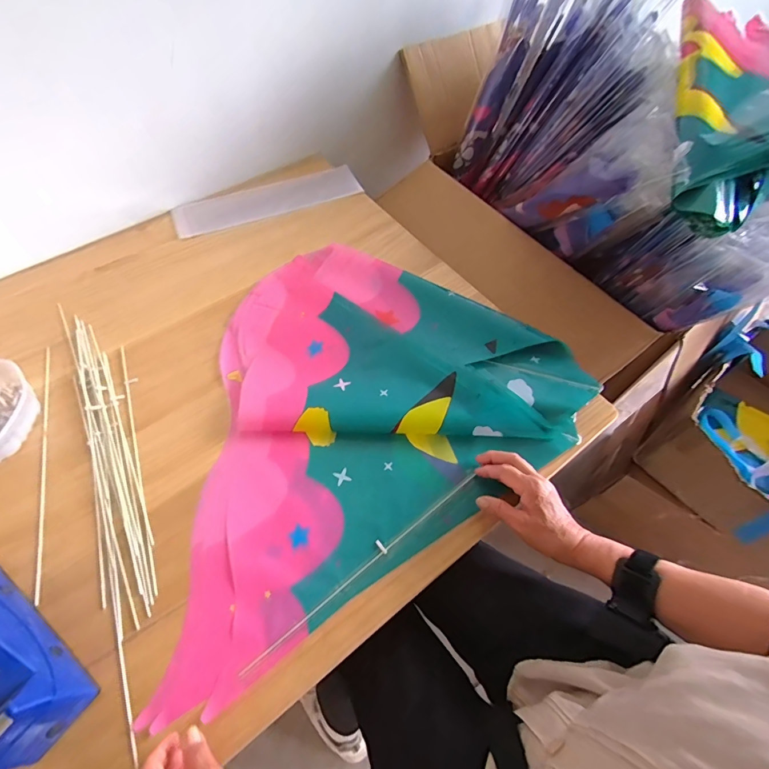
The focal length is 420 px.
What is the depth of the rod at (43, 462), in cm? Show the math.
Edges: (49, 347), (36, 607)
Actual size ≈ 33.1 cm
Size in pixels = √((49 - 36)² + (607 - 347)²) = 260 px
Distance from the camera = focal length · actual size / size in pixels = 420 · 33.1 / 260 = 53.5 cm
